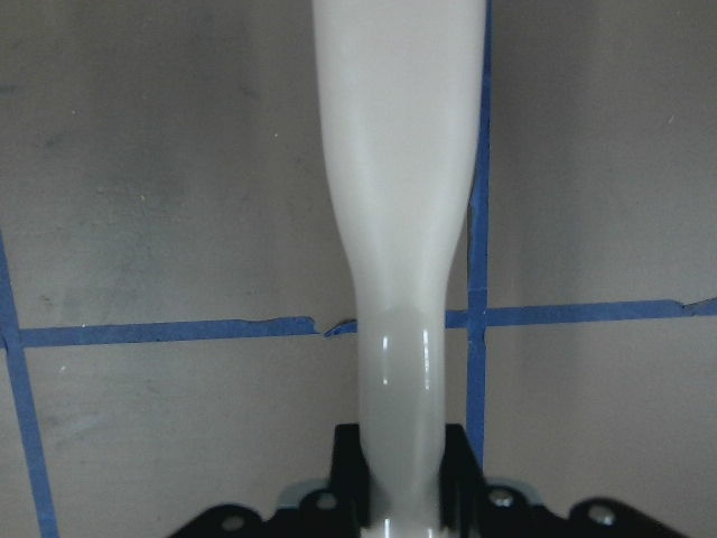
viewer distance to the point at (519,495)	11.4 centimeters
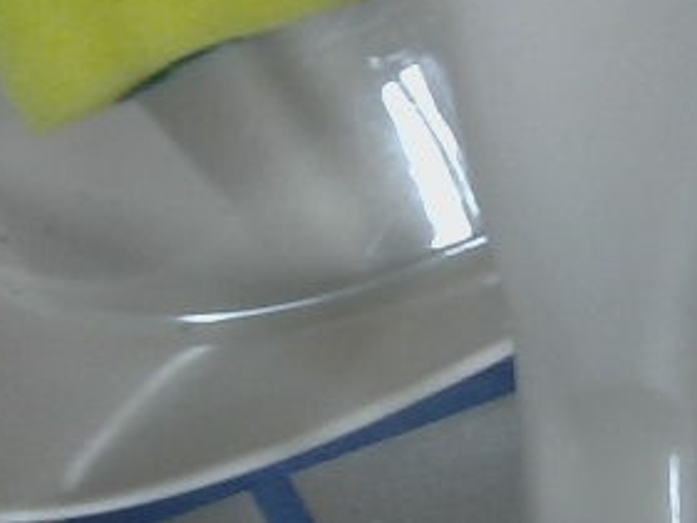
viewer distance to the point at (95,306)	23.1 centimeters
